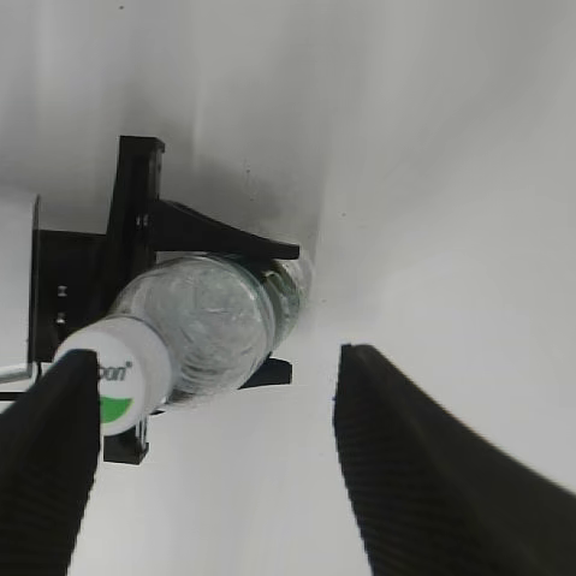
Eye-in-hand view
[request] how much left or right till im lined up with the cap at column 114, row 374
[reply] Left 2.6 cm.
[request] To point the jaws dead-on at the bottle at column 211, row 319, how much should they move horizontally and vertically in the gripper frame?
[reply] Left 0.1 cm, down 3.3 cm.
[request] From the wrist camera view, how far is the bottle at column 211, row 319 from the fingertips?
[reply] 9.3 cm.
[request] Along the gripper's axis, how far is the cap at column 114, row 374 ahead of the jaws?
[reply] 2.8 cm.
